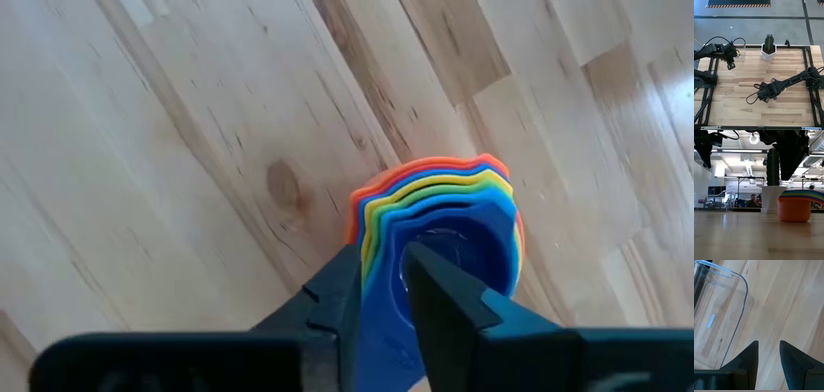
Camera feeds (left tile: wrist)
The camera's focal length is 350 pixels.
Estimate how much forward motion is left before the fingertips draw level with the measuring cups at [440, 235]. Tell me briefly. Looks like 1.4 in.
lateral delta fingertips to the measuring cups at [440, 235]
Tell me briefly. 1.0 in to the right, roughly.
